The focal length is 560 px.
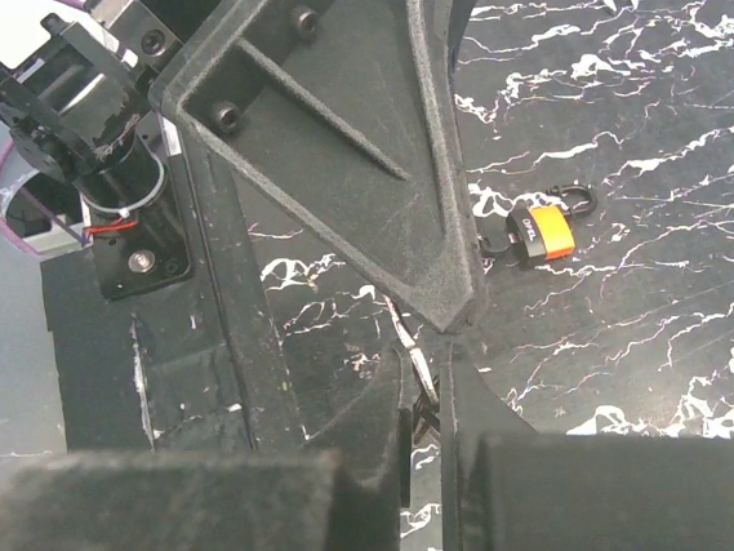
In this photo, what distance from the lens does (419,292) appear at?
4.69 inches

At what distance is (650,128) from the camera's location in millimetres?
486

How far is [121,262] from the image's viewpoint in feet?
1.528

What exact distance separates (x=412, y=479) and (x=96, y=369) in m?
0.412

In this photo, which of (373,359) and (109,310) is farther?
(109,310)

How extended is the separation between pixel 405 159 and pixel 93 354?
1.264 feet

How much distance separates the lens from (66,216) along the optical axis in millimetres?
496

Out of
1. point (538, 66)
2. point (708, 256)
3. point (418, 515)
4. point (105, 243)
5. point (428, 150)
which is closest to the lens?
point (418, 515)

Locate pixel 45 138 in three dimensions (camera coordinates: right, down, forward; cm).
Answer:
(-20.1, -8.6, 38.0)

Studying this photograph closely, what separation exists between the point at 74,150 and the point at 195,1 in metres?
0.300

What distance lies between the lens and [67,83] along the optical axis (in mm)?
374

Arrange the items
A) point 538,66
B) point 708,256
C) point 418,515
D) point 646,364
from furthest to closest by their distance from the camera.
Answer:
point 538,66 > point 708,256 > point 646,364 > point 418,515

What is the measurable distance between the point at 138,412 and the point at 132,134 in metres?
0.202

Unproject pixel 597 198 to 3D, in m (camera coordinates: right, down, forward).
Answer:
(0.195, -0.066, 0.453)

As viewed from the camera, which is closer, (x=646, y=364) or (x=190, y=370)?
(x=646, y=364)

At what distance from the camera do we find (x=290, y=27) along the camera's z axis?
13.2 centimetres

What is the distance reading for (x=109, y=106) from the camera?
390 mm

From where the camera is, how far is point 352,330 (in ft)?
1.398

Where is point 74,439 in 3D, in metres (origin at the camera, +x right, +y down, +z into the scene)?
(-0.199, 0.113, 0.409)

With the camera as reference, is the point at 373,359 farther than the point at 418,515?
Yes

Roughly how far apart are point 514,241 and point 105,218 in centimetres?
33.0

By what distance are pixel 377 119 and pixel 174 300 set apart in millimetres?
366

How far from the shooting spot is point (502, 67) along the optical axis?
533 millimetres
